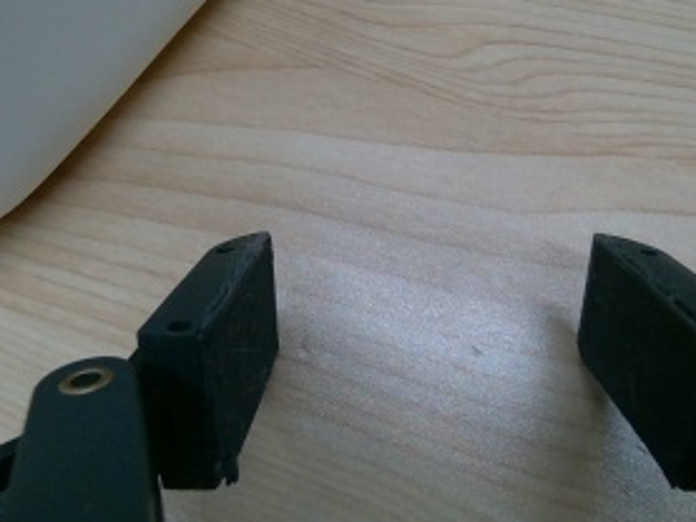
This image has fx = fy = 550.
the spot at column 119, row 61 depth estimate:
12 centimeters
foreground pick, the spot at column 355, row 81 vs the spot at column 59, row 277:
The spot at column 59, row 277
camera-nearest of the spot at column 543, row 224 and the spot at column 526, row 432:
The spot at column 526, row 432
the spot at column 380, row 279 depth:
11 centimeters
depth at the spot at column 292, row 372:
10 centimeters
distance the spot at column 355, row 81 to the spot at column 119, row 61:
6 centimeters
